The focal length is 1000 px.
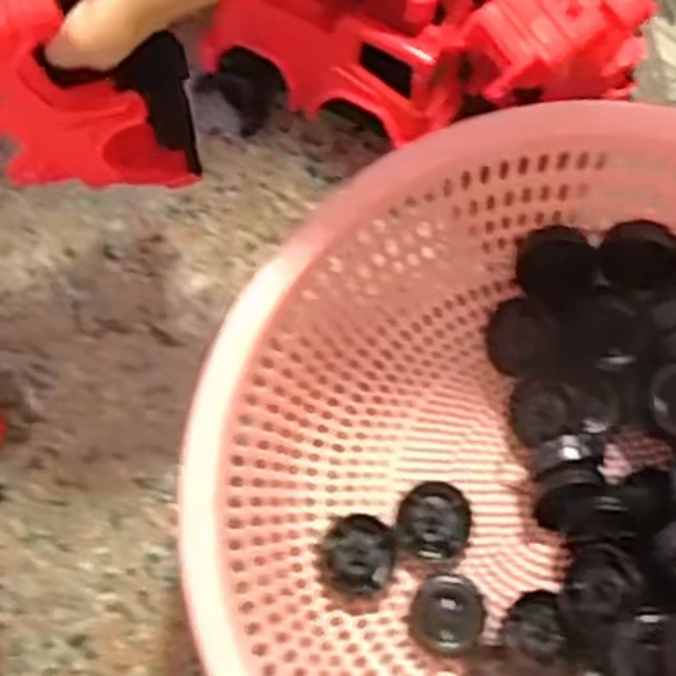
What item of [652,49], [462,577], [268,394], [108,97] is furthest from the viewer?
[652,49]

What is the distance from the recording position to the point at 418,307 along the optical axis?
610mm

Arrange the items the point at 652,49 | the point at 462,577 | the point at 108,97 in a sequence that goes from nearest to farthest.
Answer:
the point at 108,97 < the point at 462,577 < the point at 652,49

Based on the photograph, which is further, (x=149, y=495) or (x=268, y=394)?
(x=149, y=495)

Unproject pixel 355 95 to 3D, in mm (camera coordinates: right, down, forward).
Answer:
(10, -141, 581)

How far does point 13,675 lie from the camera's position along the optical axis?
0.603 m

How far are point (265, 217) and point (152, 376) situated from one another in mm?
123

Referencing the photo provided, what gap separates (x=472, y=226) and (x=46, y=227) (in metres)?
0.272

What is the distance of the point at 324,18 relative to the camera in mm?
558

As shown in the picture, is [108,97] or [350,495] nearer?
[108,97]

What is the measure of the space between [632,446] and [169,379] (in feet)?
0.939

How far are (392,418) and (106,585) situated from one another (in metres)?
0.198

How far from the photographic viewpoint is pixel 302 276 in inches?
19.85

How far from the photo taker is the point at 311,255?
49.8 centimetres

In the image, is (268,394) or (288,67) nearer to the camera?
(268,394)

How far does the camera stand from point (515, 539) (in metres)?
0.598

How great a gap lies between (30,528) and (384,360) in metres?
0.238

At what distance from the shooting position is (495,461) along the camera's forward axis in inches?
23.86

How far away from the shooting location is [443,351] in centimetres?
61.6

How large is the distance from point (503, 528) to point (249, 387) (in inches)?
7.60

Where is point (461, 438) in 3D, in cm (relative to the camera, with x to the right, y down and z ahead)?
(7.5, 6.1, 60.9)

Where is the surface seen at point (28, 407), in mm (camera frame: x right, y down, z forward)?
(-192, 43, 629)

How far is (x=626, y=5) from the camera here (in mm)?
494
